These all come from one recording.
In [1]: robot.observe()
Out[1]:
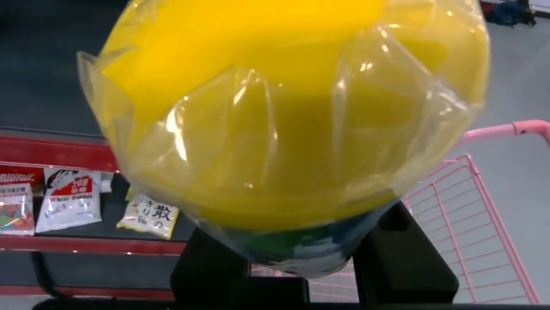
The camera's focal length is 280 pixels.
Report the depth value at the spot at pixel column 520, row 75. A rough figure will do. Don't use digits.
two hundred thirty-four centimetres

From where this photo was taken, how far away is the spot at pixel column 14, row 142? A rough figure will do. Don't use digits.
thirty-three centimetres

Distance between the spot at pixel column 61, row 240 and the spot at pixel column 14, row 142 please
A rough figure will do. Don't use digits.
forty-four centimetres

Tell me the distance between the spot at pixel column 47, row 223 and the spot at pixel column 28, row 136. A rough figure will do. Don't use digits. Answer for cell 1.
forty-four centimetres

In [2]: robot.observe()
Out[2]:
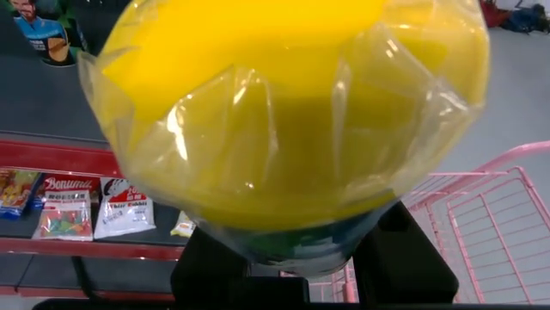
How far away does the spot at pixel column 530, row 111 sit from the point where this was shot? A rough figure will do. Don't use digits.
two hundred eleven centimetres

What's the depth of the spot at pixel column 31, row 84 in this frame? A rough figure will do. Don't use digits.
thirty-eight centimetres

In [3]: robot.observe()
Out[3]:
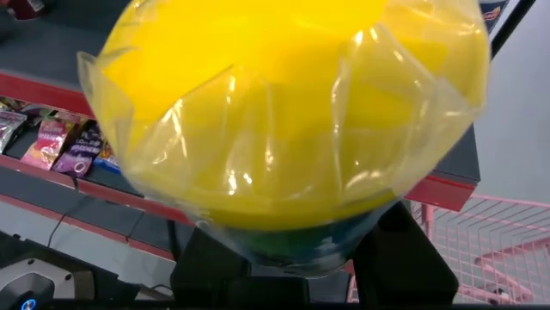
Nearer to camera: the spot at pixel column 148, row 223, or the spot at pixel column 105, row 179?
the spot at pixel column 105, row 179

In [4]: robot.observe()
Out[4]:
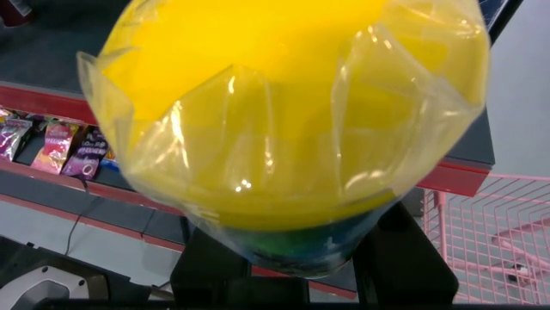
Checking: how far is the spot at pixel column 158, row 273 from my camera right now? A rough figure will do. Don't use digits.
one hundred thirteen centimetres

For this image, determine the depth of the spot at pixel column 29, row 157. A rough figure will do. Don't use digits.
eighty-nine centimetres

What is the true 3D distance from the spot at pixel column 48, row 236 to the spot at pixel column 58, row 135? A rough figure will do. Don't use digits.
sixty-five centimetres

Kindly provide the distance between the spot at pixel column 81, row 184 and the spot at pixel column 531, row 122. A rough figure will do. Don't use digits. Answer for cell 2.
two hundred seventy-three centimetres

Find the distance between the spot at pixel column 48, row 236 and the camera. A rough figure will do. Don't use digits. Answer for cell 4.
one hundred twenty-five centimetres

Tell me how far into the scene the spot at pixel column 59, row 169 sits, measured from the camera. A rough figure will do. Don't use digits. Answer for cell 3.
eighty-two centimetres

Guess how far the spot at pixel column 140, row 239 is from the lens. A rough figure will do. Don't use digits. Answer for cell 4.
one hundred sixteen centimetres

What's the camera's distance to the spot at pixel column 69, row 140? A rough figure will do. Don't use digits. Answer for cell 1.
thirty-four centimetres

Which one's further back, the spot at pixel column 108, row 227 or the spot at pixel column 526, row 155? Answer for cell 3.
the spot at pixel column 526, row 155

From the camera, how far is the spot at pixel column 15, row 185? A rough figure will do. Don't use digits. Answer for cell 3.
one hundred twenty-five centimetres

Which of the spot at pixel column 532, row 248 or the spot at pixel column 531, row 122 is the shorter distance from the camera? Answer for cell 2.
the spot at pixel column 532, row 248

